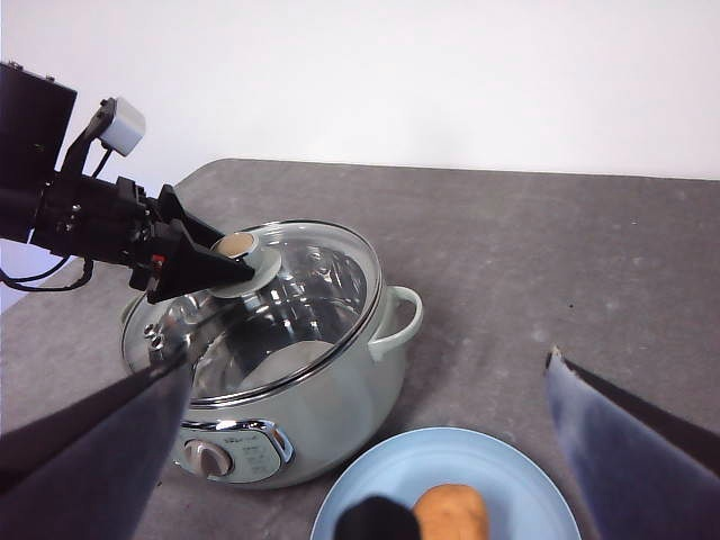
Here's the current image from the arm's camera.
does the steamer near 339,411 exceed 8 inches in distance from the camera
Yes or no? yes
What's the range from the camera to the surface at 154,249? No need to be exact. 15 inches
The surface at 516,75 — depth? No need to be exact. 28 inches
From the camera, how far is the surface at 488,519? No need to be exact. 16 inches
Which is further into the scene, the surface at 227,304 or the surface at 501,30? the surface at 501,30
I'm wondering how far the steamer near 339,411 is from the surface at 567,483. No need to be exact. 8 inches
